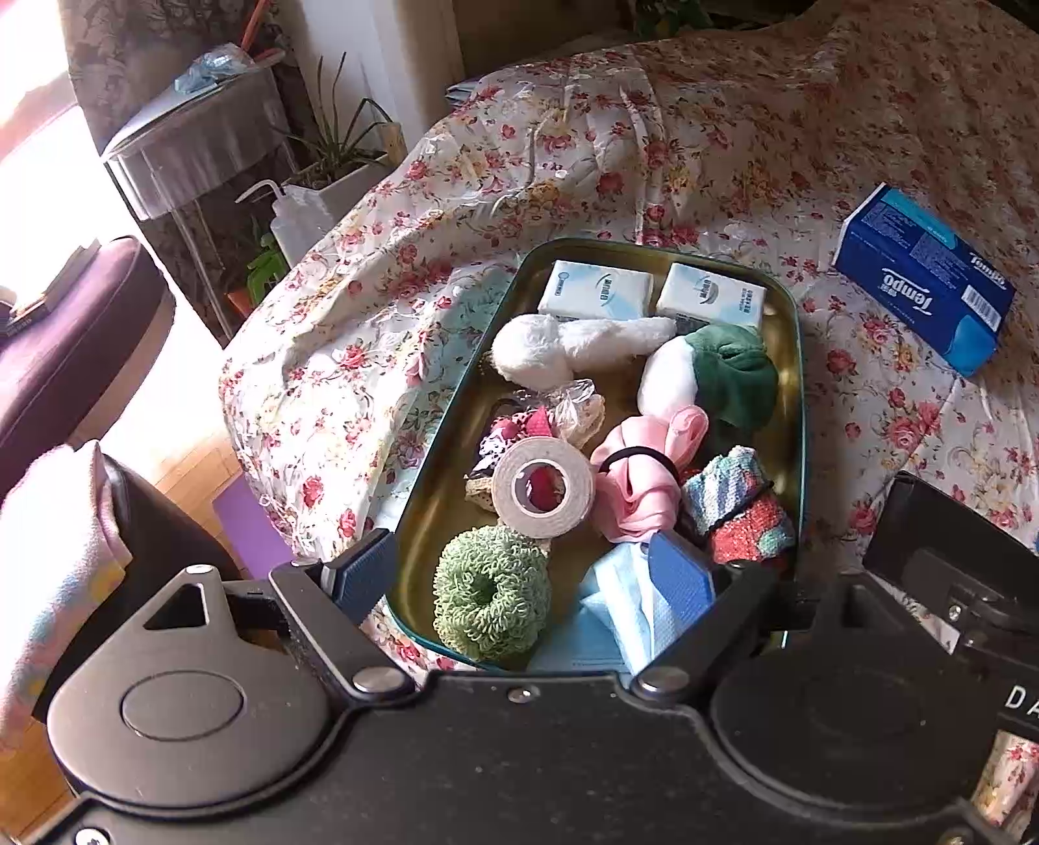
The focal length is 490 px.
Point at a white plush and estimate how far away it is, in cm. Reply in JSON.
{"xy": [572, 347], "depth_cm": 27.1}
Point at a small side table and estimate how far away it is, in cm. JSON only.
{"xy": [194, 136], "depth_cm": 49.5}
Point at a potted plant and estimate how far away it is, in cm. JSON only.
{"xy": [338, 175], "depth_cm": 56.4}
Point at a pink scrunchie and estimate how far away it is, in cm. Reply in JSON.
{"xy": [649, 468], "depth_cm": 22.8}
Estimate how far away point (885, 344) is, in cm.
30.0
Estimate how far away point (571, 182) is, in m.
0.372
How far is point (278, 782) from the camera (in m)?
0.038
